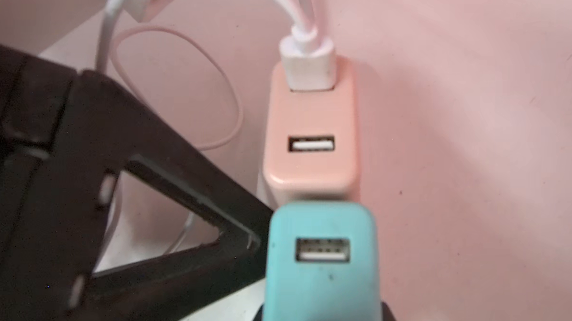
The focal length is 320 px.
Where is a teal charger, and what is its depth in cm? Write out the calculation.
Pixel: (321, 260)
Edge pixels: (263, 307), (381, 310)
Apparent size = √((381 - 263)² + (310 - 307)²) = 118 px
True size ≈ 2.6 cm
Depth = focal length × true size / apparent size = 320 × 2.6 / 118 = 7.1 cm
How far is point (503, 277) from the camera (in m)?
0.130
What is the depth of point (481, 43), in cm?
18.1
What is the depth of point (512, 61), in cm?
17.4
